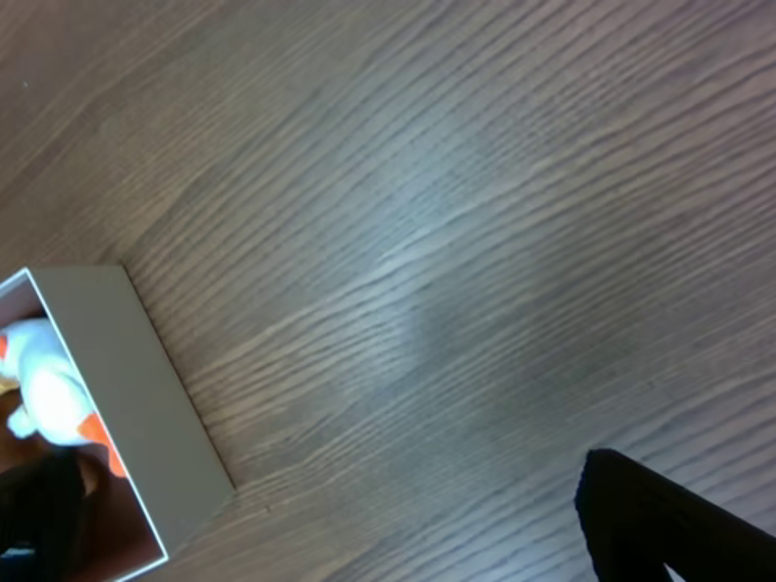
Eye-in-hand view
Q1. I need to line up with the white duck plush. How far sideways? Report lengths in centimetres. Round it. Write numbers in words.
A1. left twenty-one centimetres

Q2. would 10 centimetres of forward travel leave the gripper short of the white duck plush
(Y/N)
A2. Y

